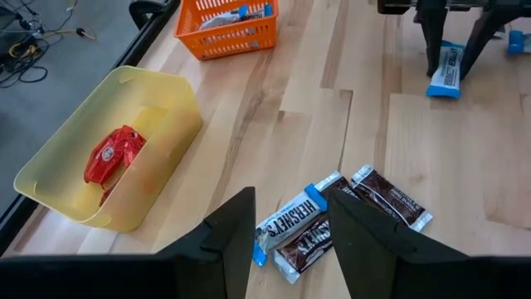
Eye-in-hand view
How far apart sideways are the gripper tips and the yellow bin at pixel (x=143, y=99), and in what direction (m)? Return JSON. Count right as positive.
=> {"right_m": -0.189}
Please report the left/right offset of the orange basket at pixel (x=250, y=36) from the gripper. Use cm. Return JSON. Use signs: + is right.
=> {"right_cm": -3.7}
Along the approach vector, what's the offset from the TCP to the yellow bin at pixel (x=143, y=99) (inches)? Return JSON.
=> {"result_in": 11.3}
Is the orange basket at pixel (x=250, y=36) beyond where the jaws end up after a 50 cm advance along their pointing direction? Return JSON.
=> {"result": false}
